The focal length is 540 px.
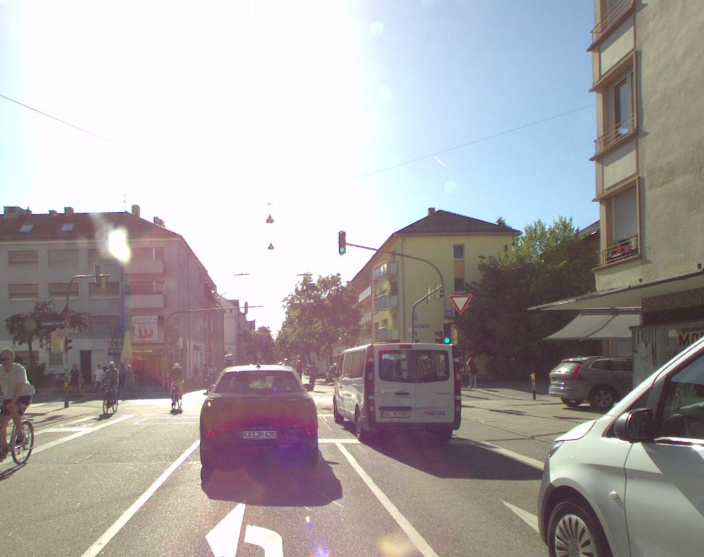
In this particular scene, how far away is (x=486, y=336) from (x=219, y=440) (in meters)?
36.3

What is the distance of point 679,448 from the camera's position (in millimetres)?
2846

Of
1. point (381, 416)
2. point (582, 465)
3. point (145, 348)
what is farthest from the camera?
point (145, 348)

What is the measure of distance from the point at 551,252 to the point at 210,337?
38.7 meters

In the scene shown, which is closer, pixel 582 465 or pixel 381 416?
pixel 582 465

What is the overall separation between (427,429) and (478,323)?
37240 millimetres

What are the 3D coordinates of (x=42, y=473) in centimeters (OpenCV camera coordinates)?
(-459, 281, 705)

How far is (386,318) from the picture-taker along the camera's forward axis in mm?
51014

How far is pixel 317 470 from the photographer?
24.0 ft

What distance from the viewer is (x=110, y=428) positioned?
1252 centimetres

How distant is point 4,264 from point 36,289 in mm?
3401

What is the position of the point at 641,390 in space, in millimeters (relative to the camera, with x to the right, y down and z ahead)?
(1596, 648, 3290)

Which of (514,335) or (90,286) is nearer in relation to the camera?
(514,335)

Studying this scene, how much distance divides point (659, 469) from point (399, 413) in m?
7.39

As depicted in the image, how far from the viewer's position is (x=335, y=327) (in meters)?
51.9

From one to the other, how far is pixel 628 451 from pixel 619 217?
1256 cm

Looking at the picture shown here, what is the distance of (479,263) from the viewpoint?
44.0 meters

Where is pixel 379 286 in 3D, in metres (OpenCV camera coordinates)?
(2.31, 0.99, 55.12)

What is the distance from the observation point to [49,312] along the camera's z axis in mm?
36258

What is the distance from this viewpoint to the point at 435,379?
10.3m

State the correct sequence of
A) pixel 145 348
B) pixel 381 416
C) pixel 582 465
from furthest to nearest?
pixel 145 348 > pixel 381 416 > pixel 582 465

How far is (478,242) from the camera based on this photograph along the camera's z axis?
48.0 metres
